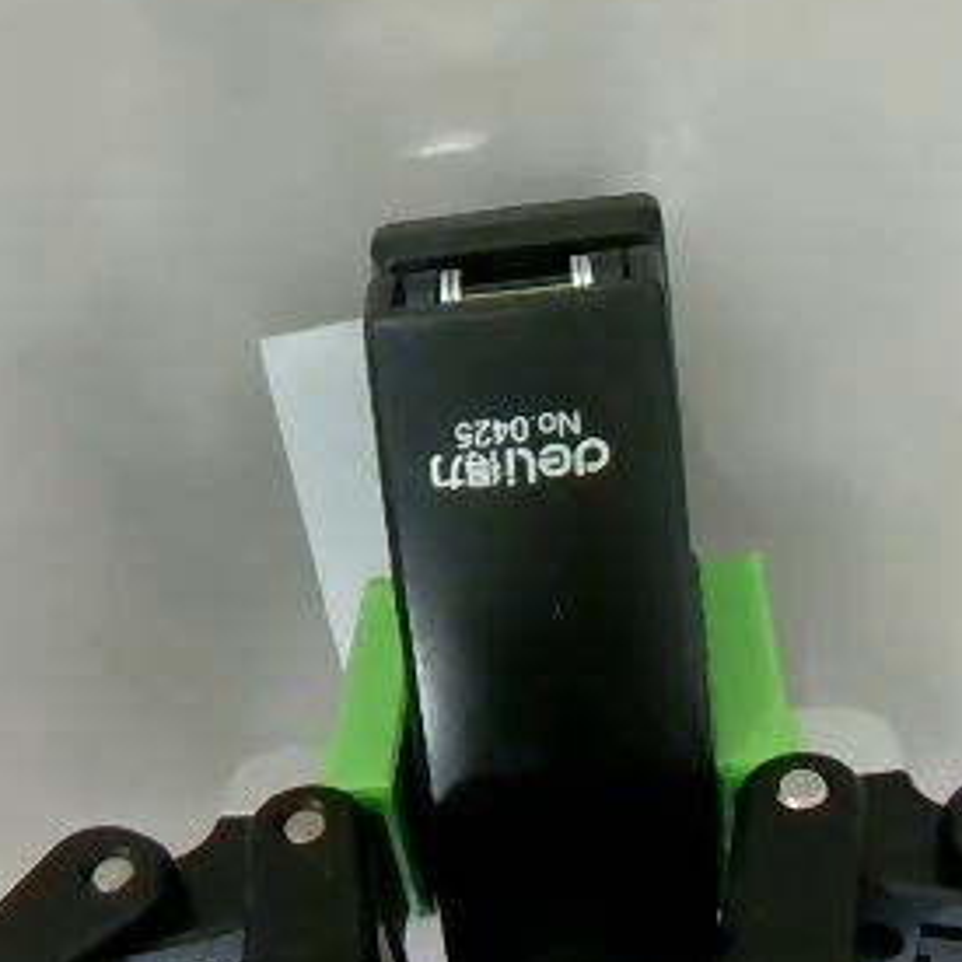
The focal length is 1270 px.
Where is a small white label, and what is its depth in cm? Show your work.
Position in the image: (526, 449)
Endpoints: (433, 458), (607, 442)
Size in pixels = sqrt((607 - 433)^2 + (458 - 442)^2) = 175 px
Actual size ≈ 1.5 cm
Distance = focal length * actual size / size in pixels = 1270 * 1.5 / 175 = 10.9 cm
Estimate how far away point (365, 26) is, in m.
0.15
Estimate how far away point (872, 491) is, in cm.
17.0
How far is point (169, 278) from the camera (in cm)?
15.7
